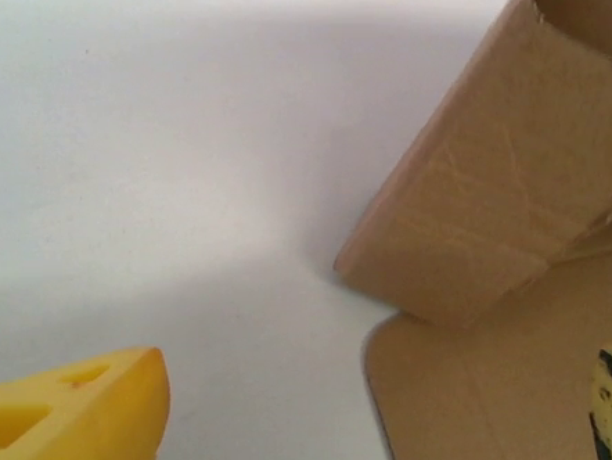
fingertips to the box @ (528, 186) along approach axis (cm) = 3.8
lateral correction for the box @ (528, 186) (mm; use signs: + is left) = -32
